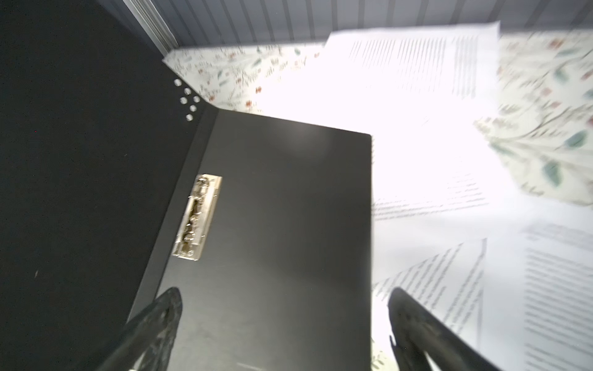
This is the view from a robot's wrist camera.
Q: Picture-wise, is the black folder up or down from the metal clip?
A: Up.
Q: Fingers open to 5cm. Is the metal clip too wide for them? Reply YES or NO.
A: NO.
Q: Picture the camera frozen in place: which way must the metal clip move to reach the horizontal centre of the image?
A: Right.
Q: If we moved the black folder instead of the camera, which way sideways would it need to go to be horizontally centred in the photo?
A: Right.
